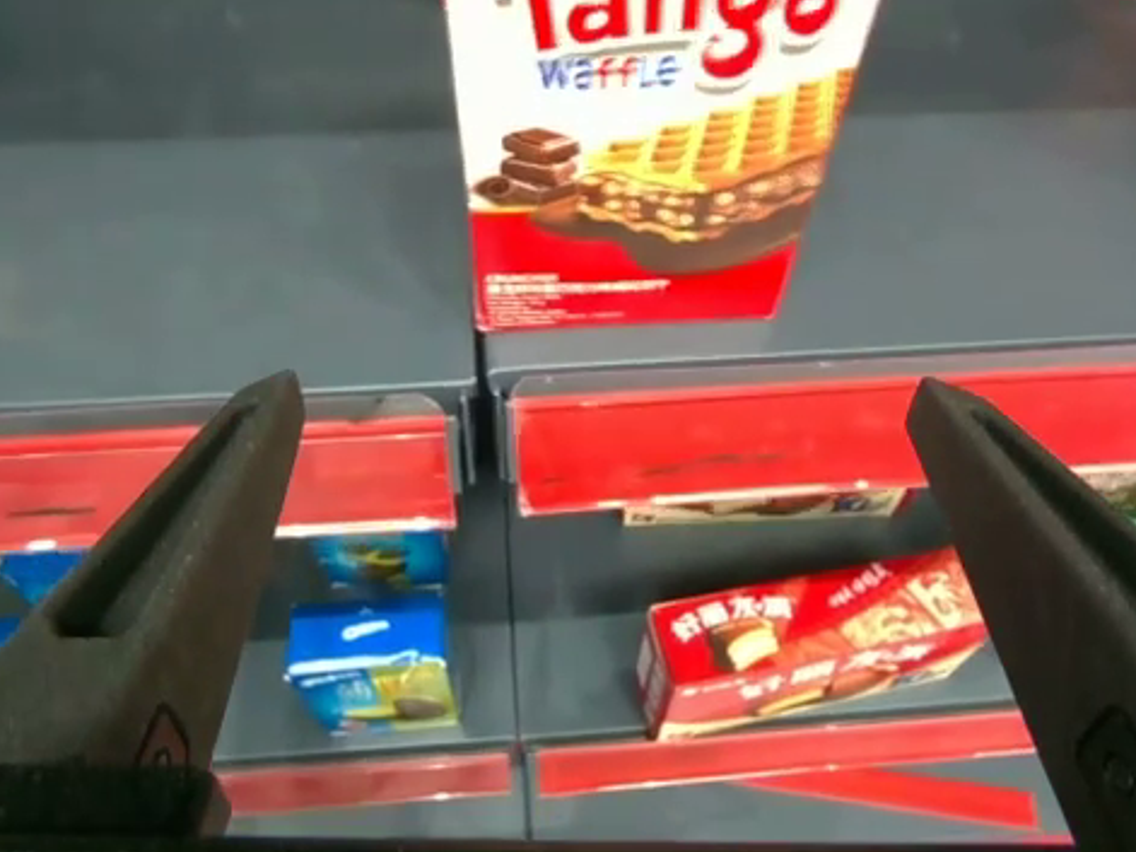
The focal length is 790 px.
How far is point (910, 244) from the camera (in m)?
0.276
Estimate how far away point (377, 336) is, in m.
0.252
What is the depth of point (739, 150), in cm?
20.2
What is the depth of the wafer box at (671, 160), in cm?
20.6
